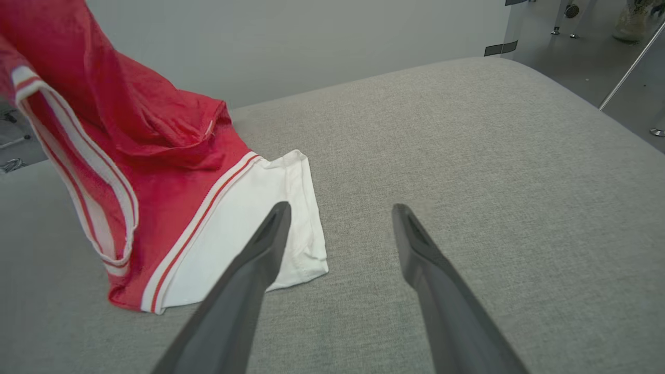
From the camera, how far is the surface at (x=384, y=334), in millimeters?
Around 147 millimeters.
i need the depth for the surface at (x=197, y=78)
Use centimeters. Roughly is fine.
Around 57 centimeters.
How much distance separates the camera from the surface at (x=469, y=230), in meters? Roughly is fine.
Around 0.18 meters.
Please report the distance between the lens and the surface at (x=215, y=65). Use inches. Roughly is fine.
Around 22 inches.
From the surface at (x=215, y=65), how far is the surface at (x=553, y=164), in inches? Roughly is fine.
Around 24 inches.
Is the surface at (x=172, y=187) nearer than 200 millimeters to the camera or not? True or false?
False.
